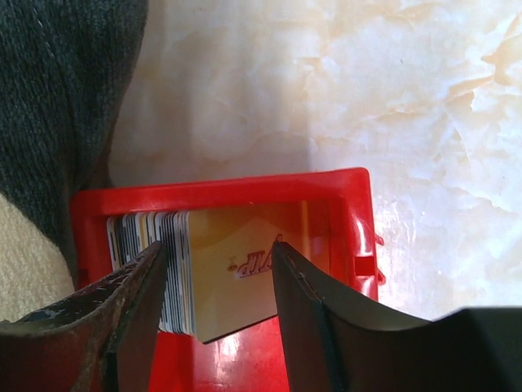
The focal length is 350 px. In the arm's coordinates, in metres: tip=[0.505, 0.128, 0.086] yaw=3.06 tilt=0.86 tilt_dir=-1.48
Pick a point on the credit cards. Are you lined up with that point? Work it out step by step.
Credit cards: pixel (182, 269)
Going straight down, the gripper lands at: (221, 246)
Gap right in the image: about -0.013 m
Gap up in the image: about -0.009 m
Image right, in the arm's axes = (cos(yaw), sin(yaw)) = (cos(3.06), sin(3.06)) = (-0.997, 0.082)
Image up, in the arm's axes = (-sin(yaw), cos(yaw)) = (-0.082, -0.997)
Move = gap right * image right + gap up * image up = -0.013 * (-0.997, 0.082) + (-0.009) * (-0.082, -0.997) = (0.014, 0.008) m
Target = tip + move = (0.505, 0.128) + (0.014, 0.008) = (0.519, 0.136) m
Length of the move = sqrt(0.014^2 + 0.008^2) = 0.016 m
Lined up (within 0.02 m)? 0.016 < 0.02, so yes
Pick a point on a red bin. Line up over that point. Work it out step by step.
Red bin: pixel (340, 184)
Going straight down, the gripper lands at: (221, 246)
Gap right in the image: about 0.047 m
Gap up in the image: about 0.026 m
Image right, in the arm's axes = (cos(yaw), sin(yaw)) = (cos(3.06), sin(3.06)) = (-0.997, 0.082)
Image up, in the arm's axes = (-sin(yaw), cos(yaw)) = (-0.082, -0.997)
Move = gap right * image right + gap up * image up = 0.047 * (-0.997, 0.082) + 0.026 * (-0.082, -0.997) = (-0.049, -0.022) m
Target = tip + move = (0.505, 0.128) + (-0.049, -0.022) = (0.456, 0.106) m
Length of the move = sqrt((-0.049)^2 + (-0.022)^2) = 0.054 m
Lined up before moving (within 0.02 m)? 0.054 >= 0.02, so no
